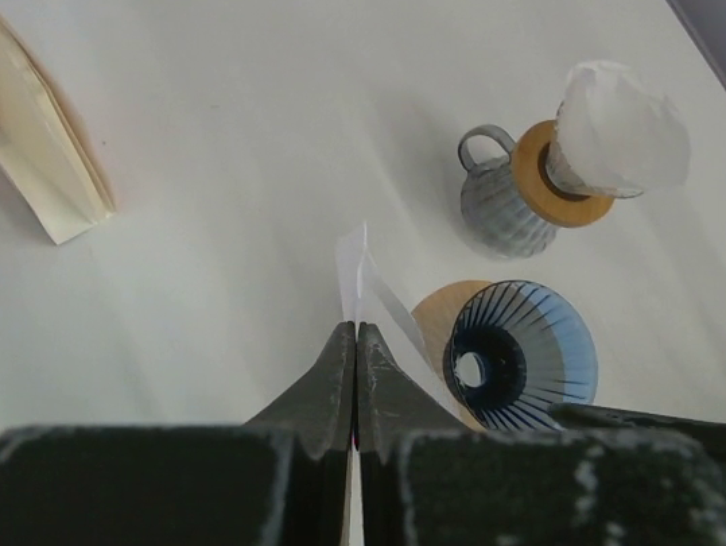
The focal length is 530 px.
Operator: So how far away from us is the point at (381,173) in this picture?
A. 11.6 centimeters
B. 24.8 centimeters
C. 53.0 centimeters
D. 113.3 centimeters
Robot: C.
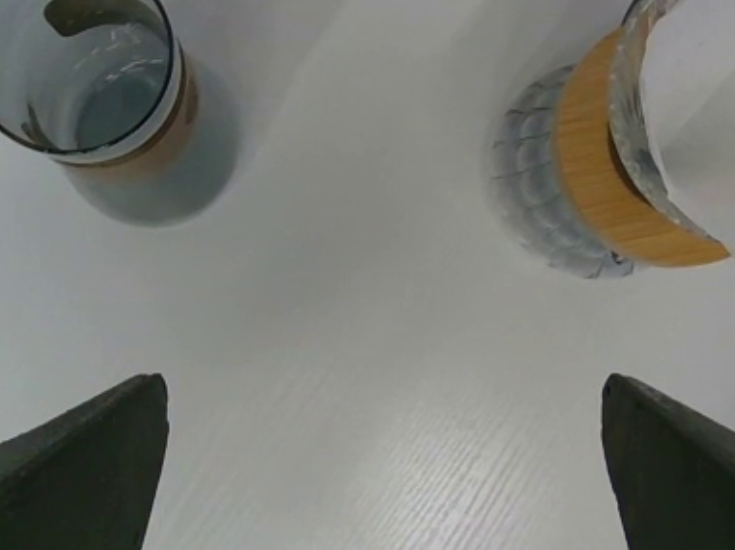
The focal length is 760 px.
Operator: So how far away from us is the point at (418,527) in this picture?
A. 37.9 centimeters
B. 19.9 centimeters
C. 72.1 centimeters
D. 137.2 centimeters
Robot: A.
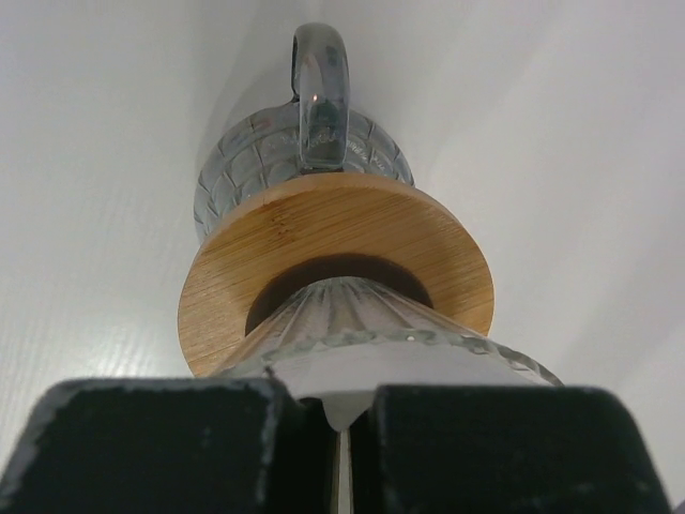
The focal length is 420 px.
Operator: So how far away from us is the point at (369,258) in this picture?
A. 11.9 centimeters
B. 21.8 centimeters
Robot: A.
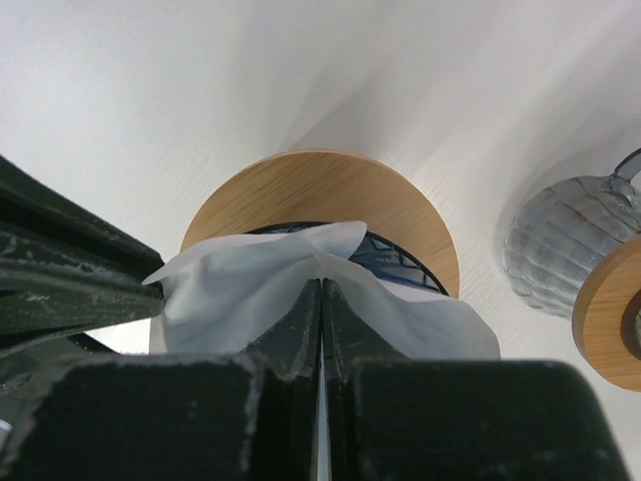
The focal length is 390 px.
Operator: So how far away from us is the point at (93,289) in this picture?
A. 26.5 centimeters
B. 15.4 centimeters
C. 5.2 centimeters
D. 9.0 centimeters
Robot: D.
